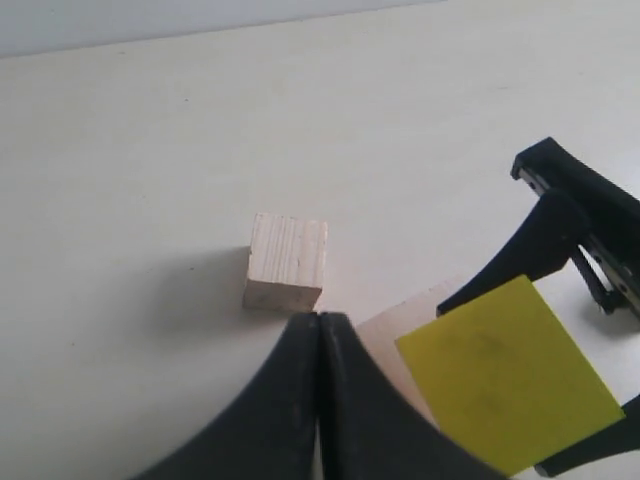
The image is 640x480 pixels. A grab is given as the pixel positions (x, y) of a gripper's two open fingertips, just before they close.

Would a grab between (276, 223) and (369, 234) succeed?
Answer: No

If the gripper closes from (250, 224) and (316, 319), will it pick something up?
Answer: Yes

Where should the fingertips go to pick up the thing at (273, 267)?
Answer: [[231, 262], [332, 275]]

